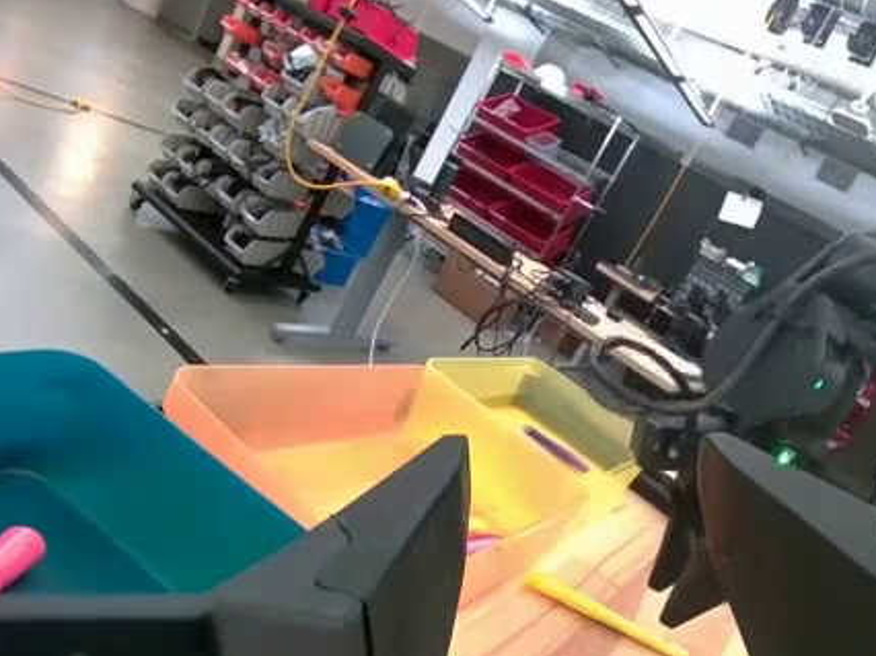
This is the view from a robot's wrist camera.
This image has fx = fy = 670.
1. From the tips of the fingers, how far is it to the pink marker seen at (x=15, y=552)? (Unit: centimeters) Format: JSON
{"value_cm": 27.5}
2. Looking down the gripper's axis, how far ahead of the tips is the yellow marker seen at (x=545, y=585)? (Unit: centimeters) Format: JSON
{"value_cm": 30.3}
